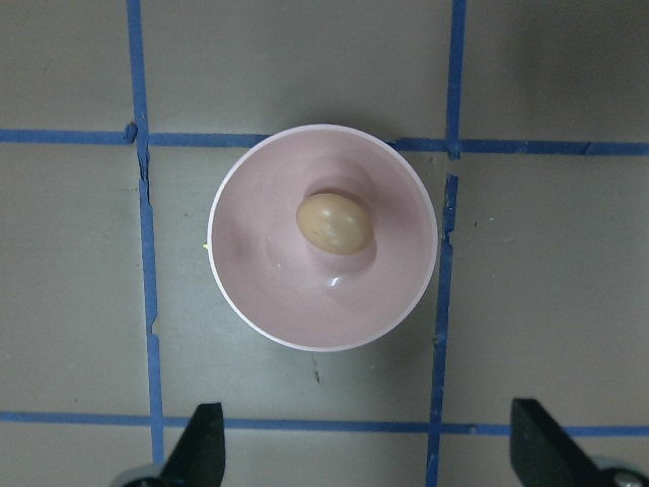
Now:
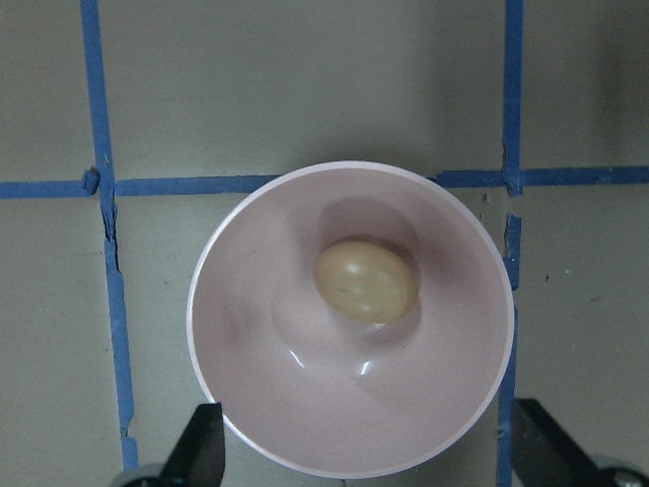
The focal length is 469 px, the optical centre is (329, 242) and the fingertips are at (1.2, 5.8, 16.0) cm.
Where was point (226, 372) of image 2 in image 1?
[234, 277]
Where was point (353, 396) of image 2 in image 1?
[324, 302]
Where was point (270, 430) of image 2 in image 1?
[264, 321]
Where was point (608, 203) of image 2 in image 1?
[524, 168]
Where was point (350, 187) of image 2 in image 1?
[328, 146]
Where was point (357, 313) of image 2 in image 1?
[328, 245]
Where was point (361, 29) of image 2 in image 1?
[341, 24]
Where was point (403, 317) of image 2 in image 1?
[362, 249]
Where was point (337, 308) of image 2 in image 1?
[313, 242]
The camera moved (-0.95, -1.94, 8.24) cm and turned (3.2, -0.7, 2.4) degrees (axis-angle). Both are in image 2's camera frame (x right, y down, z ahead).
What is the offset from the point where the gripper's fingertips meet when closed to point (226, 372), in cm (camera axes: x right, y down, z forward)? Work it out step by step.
Same point in image 1: (234, 277)
Lens distortion: small
Corrected for the turn = (234, 277) rotated by (-3.2, 0.7, -2.4) degrees = (242, 307)
Shift in y = 307 - 372 = -65 px
Pixels from centre = 307 - 242 = 65 px
Depth = (focal length × move down - pixels from centre × move ahead) / shift = (469 × (-1.94) - 65 × 8.24) / (-65) = (-909.86 - 535.6) / (-65) = -1445.46 / (-65) = 22.2 cm
Right of the camera = (x - centre x) × depth / focal length = (226 - 329) × 22.2 / 469 = -4.9 cm
Down from the camera = (y - centre y) × depth / focal length = (372 - 242) × 22.2 / 469 = 6.2 cm
From the fingertips = (right, down, depth) - fingertips = (-4.9, 6.2, 22.2) - (1.2, 5.8, 16.0) = (-6.1, 0.4, 6.2) cm
If I closed now, would that point be between the fingertips? no
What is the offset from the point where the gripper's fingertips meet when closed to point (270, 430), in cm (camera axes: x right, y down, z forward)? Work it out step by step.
Same point in image 1: (264, 321)
Lens distortion: small
Corrected for the turn = (264, 321) rotated by (-3.2, 0.7, -2.4) degrees = (273, 351)
Shift in y = 351 - 430 = -79 px
Pixels from centre = 351 - 242 = 109 px
Depth = (focal length × move down - pixels from centre × move ahead) / shift = (469 × (-1.94) - 109 × 8.24) / (-79) = (-909.86 - 898.16) / (-79) = -1808.02 / (-79) = 22.9 cm
Right of the camera = (x - centre x) × depth / focal length = (270 - 329) × 22.9 / 469 = -2.9 cm
Down from the camera = (y - centre y) × depth / focal length = (430 - 242) × 22.9 / 469 = 9.2 cm
From the fingertips = (right, down, depth) - fingertips = (-2.9, 9.2, 22.9) - (1.2, 5.8, 16.0) = (-4.1, 3.4, 6.9) cm
If I closed now, would that point be between the fingertips? no
